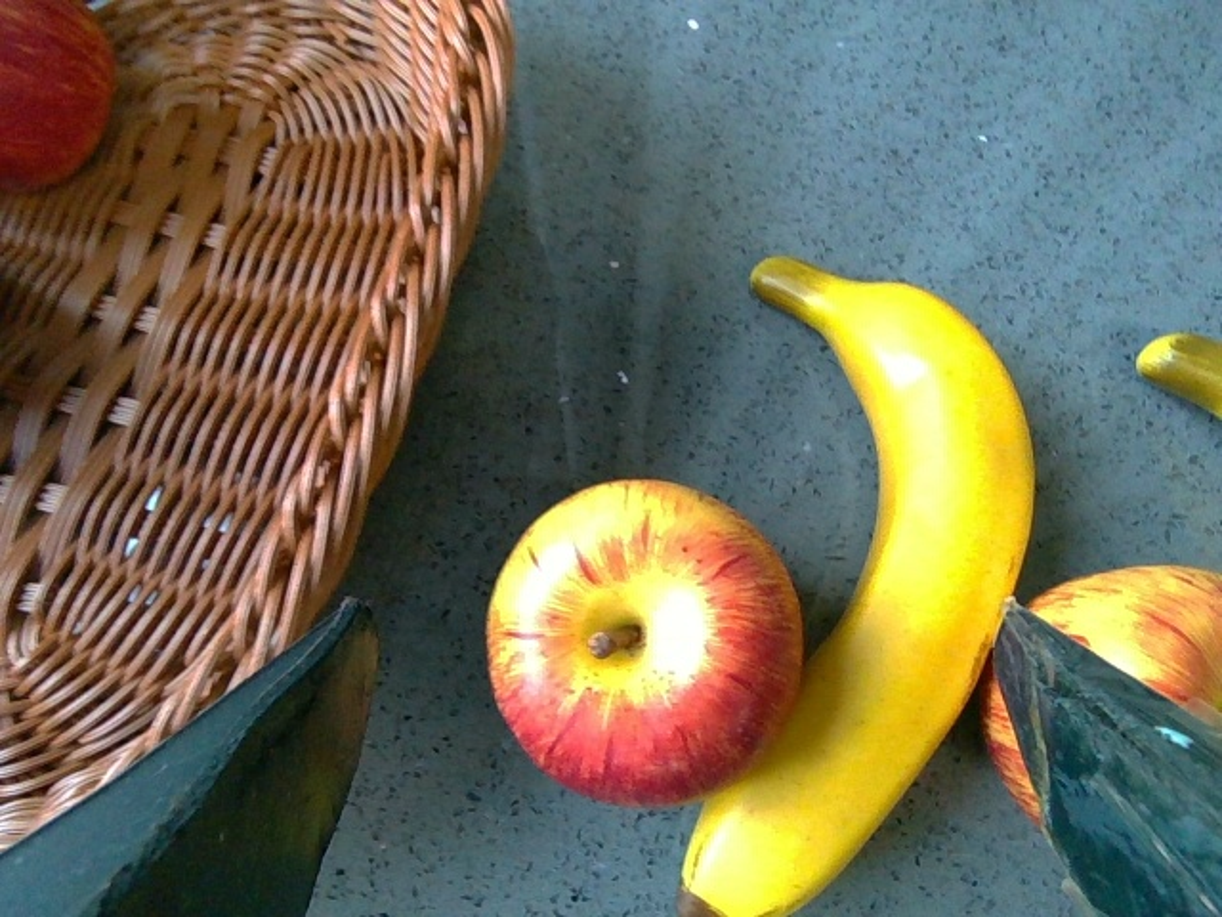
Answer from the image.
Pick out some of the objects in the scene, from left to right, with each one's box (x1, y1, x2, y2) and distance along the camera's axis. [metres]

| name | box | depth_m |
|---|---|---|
| brown wicker basket | [0, 0, 514, 848] | 0.229 |
| red yellow apple | [487, 480, 804, 806] | 0.161 |
| yellow banana | [678, 258, 1035, 917] | 0.179 |
| red yellow apple | [981, 565, 1222, 823] | 0.157 |
| yellow banana | [1136, 332, 1222, 418] | 0.225 |

